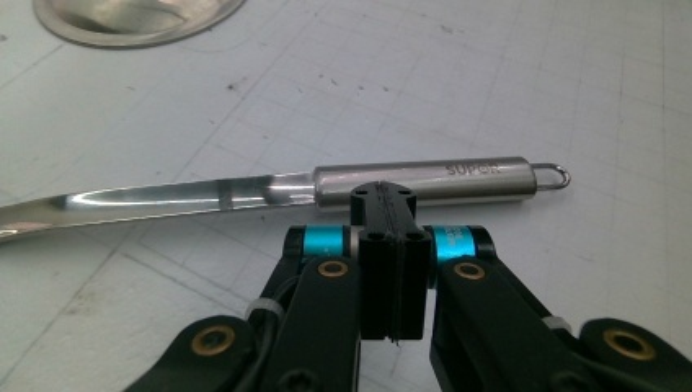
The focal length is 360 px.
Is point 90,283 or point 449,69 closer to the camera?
point 90,283

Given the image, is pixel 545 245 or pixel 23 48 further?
pixel 23 48

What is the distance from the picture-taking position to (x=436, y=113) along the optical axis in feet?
0.652

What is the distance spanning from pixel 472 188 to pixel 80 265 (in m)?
0.172

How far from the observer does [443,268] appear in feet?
0.221

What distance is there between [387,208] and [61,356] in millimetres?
135

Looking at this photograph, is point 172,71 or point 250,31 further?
point 250,31

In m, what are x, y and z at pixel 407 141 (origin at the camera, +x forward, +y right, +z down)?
(0.188, 0.032, -0.029)

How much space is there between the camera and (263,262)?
15.1cm

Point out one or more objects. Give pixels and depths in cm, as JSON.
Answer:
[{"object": "spatula handle", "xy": [425, 182], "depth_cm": 15.8}]

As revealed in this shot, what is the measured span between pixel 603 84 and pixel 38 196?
314mm

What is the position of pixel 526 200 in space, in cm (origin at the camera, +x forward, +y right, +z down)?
(17.1, 8.7, 0.2)

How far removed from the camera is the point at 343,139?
0.614 feet

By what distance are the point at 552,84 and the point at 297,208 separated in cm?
17.3

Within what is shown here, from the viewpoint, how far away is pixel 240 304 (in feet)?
0.465

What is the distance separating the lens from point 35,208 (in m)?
0.155

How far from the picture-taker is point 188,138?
0.185 meters

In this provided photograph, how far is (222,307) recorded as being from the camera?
0.461 ft
